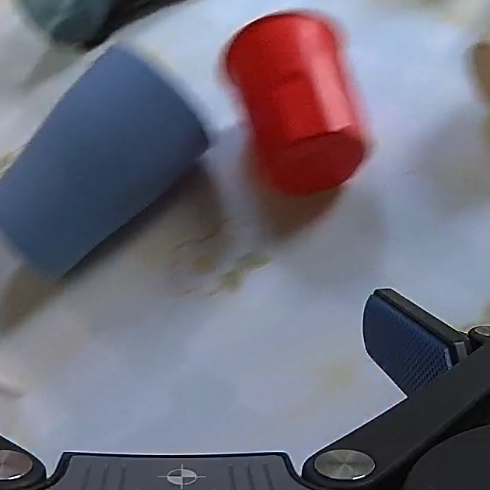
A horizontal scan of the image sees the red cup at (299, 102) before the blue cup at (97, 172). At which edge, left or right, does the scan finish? left
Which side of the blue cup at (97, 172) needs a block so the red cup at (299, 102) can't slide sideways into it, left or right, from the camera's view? right
